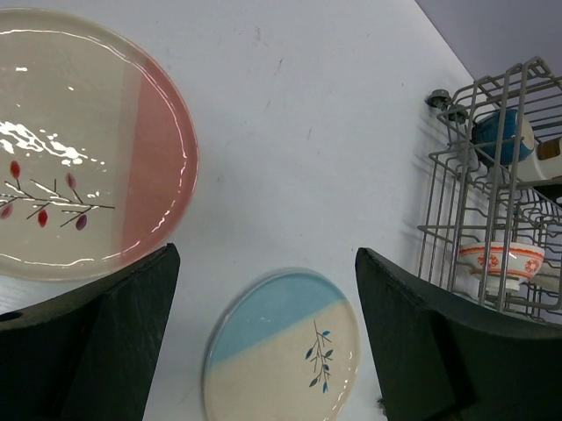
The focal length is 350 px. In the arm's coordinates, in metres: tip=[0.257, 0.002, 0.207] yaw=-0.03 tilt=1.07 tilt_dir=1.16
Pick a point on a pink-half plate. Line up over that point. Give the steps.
Pink-half plate: at (79, 149)
Where the gripper would land: (151, 243)
Error right in the image: about -0.061 m
Error up in the image: about 0.075 m
Image right, in the arm's axes = (cos(yaw), sin(yaw)) = (cos(-0.03), sin(-0.03)) = (1.000, -0.030)
Image up, in the arm's axes = (-sin(yaw), cos(yaw)) = (0.030, 1.000)
Move = error right * image right + error up * image up = -0.061 * (1.000, -0.030) + 0.075 * (0.030, 1.000) = (-0.059, 0.077) m
New position = tip + move = (0.257, 0.002) + (-0.059, 0.077) = (0.198, 0.079) m
Distance to move = sqrt((-0.059)^2 + 0.077^2) = 0.097 m
Lined up before moving (within 0.02 m)? 0.097 >= 0.02, so no
